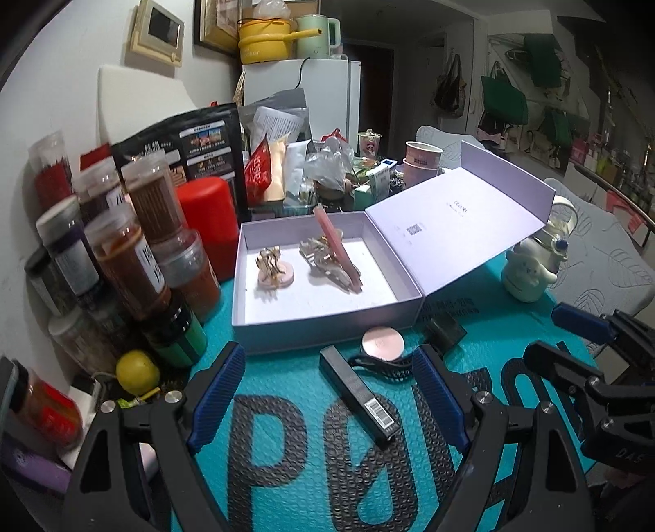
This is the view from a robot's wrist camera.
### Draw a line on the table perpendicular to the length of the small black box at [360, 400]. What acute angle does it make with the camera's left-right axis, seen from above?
34 deg.

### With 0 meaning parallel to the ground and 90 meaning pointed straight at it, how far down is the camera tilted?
38 deg.

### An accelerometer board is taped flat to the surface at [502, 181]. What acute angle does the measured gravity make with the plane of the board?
10 deg.

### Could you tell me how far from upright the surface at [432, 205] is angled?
65 deg.

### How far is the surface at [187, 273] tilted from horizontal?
82 deg.

